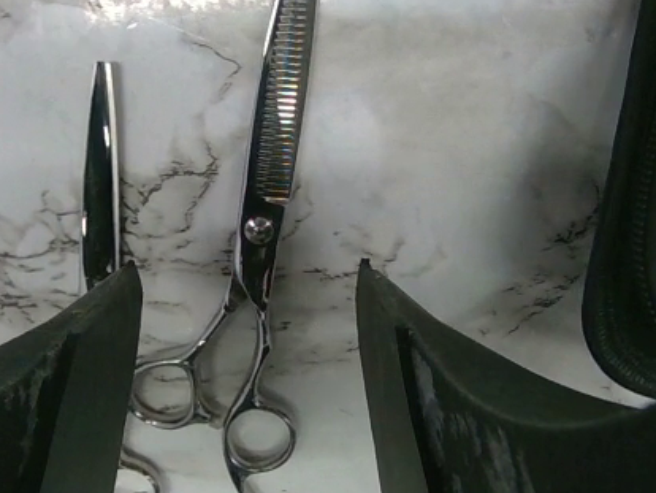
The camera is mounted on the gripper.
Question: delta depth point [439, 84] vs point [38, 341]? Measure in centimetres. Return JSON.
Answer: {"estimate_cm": 6.0}

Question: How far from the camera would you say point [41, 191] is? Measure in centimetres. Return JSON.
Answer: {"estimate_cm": 17.6}

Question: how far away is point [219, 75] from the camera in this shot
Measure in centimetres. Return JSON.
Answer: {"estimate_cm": 16.2}

